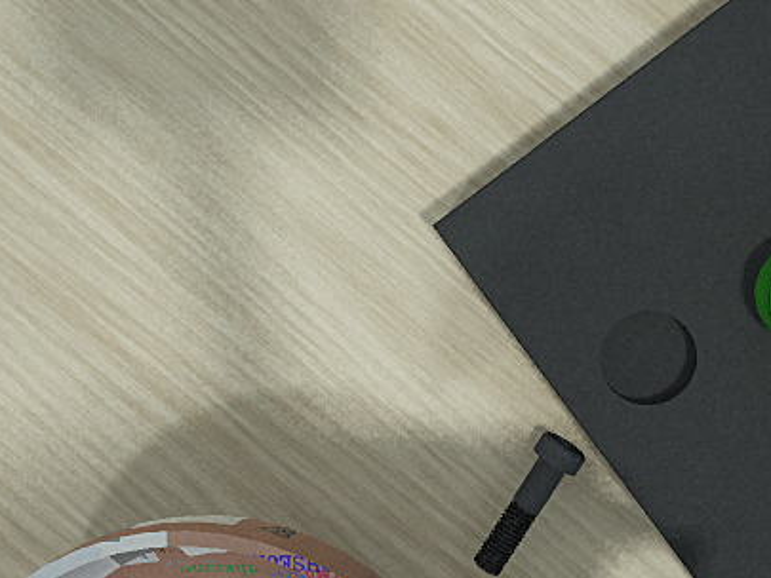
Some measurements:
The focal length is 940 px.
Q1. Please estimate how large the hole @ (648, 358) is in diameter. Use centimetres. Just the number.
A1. 2.2

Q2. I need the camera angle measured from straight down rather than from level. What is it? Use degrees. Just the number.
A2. 10

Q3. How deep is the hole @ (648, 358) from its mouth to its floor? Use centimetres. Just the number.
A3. 0.6

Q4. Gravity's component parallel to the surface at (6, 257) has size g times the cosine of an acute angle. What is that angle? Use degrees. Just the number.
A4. 90

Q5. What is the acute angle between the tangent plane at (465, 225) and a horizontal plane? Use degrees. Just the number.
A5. 0

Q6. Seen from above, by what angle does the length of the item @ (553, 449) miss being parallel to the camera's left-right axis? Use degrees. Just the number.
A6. 59

